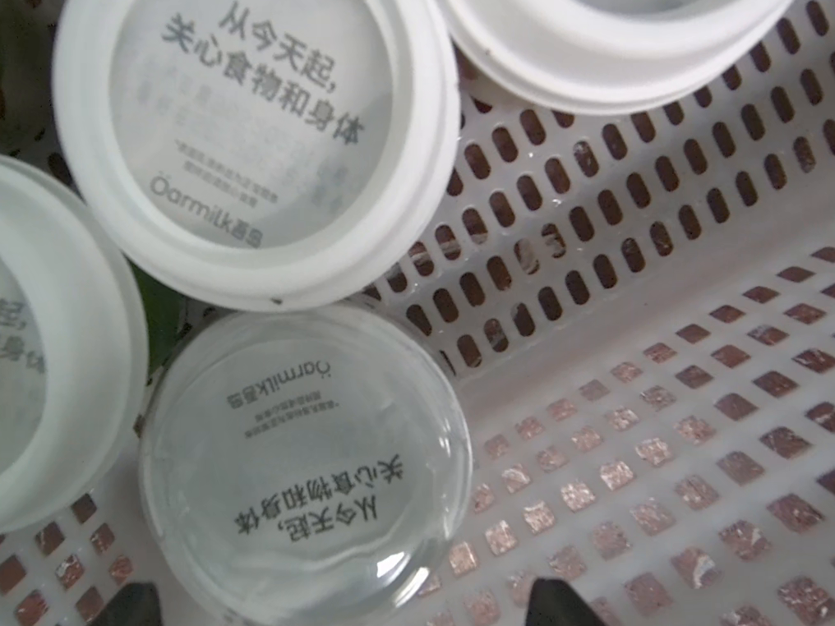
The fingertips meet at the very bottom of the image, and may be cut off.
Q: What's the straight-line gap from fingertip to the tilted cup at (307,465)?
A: About 1.2 inches
